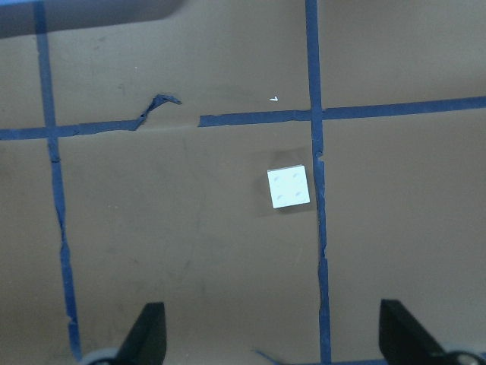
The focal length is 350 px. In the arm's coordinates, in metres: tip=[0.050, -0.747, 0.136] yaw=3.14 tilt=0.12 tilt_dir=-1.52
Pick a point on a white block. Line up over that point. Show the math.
White block: pixel (289, 190)
Going straight down, the gripper lands at: (260, 249)
Error right in the picture ≈ 0.027 m
Error up in the picture ≈ 0.052 m
Picture right, in the arm's axes = (cos(yaw), sin(yaw)) = (cos(3.14), sin(3.14)) = (-1.000, 0.002)
Picture up, in the arm's axes = (-sin(yaw), cos(yaw)) = (-0.002, -1.000)
Move = error right × picture right + error up × picture up = 0.027 × (-1.000, 0.002) + 0.052 × (-0.002, -1.000) = (-0.027, -0.052) m
Target = tip + move = (0.050, -0.747) + (-0.027, -0.052) = (0.023, -0.799) m
Length of the move = √((-0.027)² + (-0.052)²) = 0.059 m
Already lined up (within 0.02 m)? 0.059 ≥ 0.02, so no
